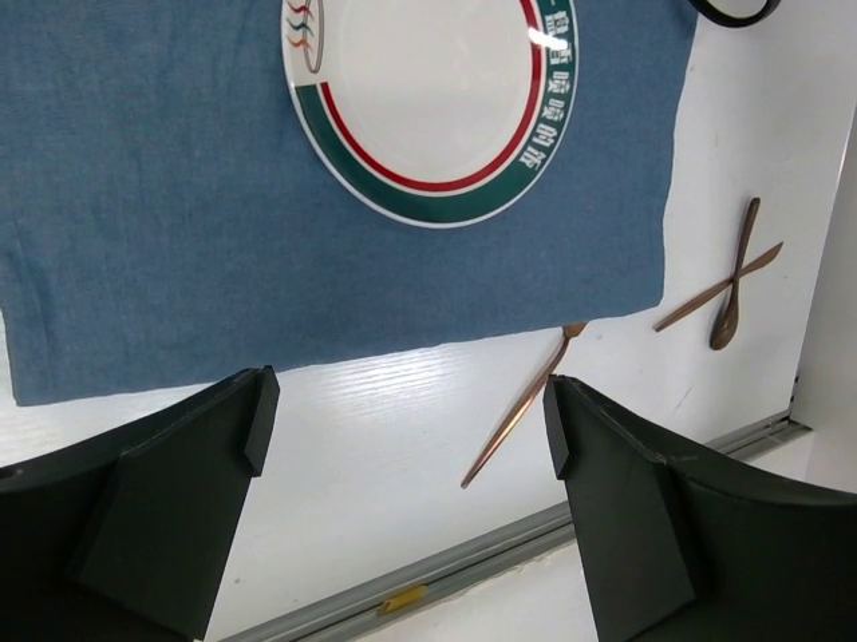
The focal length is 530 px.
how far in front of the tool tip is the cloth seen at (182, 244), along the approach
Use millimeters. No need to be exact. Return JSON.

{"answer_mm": 133}

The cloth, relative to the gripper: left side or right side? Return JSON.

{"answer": "left"}

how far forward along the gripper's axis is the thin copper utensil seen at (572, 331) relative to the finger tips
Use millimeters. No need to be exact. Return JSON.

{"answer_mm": 204}

